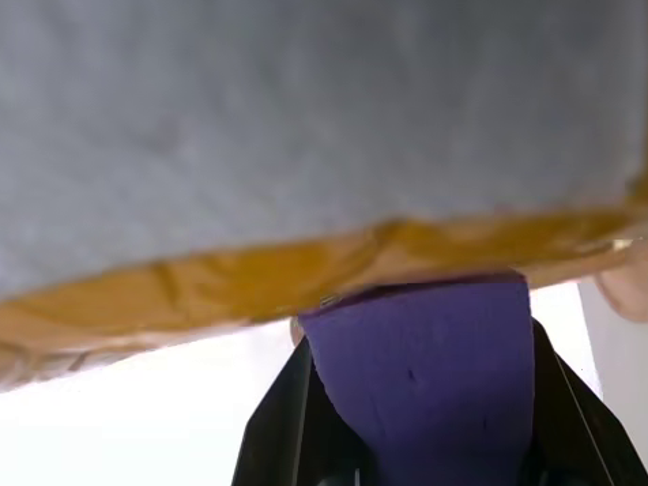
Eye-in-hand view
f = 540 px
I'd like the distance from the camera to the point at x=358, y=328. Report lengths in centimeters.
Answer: 6.0cm
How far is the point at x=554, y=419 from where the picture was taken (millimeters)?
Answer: 62mm
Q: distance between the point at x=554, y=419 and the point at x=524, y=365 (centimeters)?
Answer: 0.9cm
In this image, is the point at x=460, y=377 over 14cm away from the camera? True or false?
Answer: false
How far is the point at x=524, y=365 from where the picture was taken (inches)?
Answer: 2.3in
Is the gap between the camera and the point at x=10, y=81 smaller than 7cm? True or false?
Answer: true
